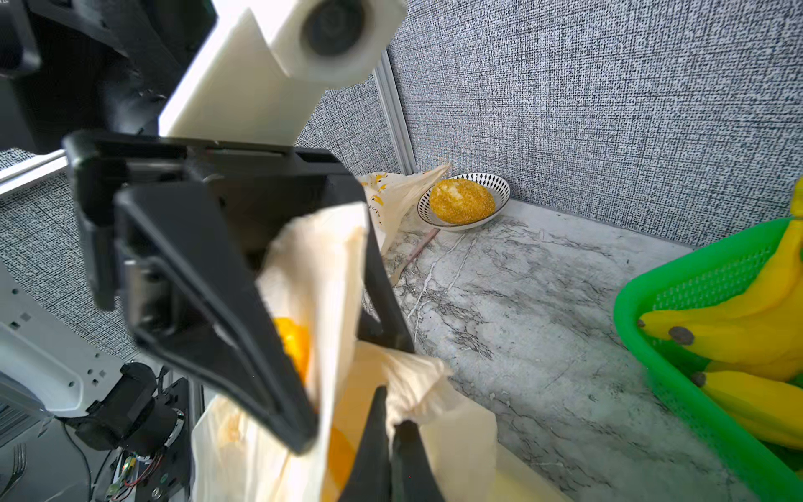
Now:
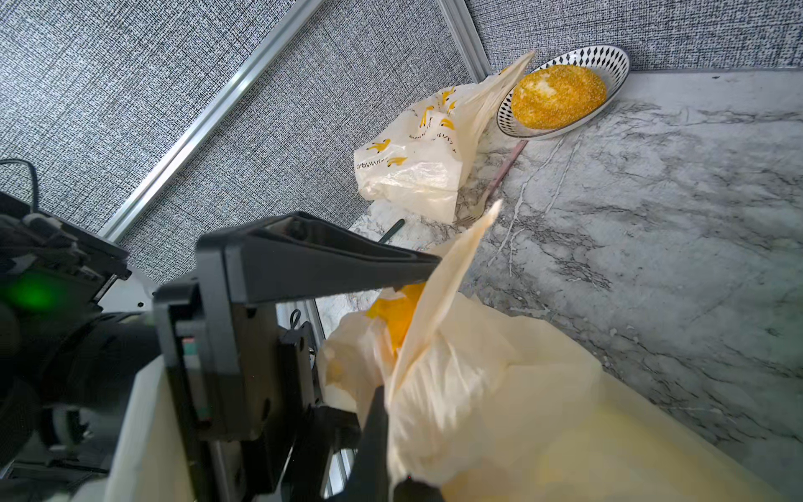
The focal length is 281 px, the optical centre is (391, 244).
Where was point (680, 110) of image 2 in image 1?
[539, 231]
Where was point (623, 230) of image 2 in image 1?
[502, 311]
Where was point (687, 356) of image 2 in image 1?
[541, 417]
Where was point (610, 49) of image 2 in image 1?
[499, 179]
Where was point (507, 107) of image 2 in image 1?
[426, 200]
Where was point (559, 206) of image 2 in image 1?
[459, 286]
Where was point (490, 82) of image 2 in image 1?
[415, 177]
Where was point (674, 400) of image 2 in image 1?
[533, 457]
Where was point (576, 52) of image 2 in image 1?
[477, 174]
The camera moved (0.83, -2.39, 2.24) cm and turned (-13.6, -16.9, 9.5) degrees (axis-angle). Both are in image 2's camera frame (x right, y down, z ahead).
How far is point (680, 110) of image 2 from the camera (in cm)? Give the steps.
Match in image 1: (539, 231)
Lens distortion: small, but non-square pixels can throw off triangulation
Depth: about 38.8 cm
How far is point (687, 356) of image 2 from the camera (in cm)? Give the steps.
Match in image 1: (541, 417)
Lens distortion: small, but non-square pixels can throw off triangulation
Depth: about 26.0 cm
